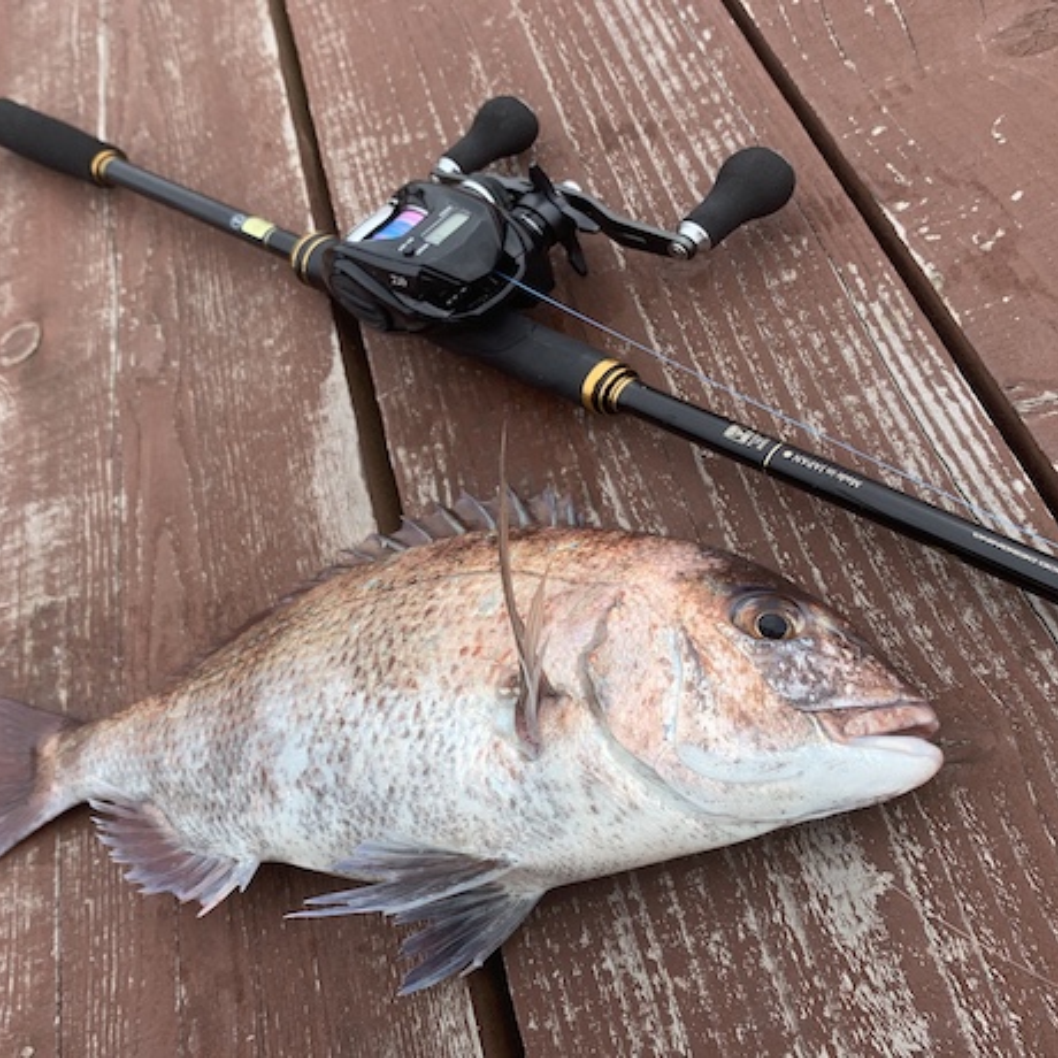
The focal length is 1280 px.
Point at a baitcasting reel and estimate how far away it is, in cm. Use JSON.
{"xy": [509, 231], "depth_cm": 37.3}
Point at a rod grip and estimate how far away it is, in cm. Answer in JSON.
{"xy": [47, 141], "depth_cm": 50.2}
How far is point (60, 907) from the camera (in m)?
0.355
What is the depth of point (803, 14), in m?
0.448
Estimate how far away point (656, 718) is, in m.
0.279
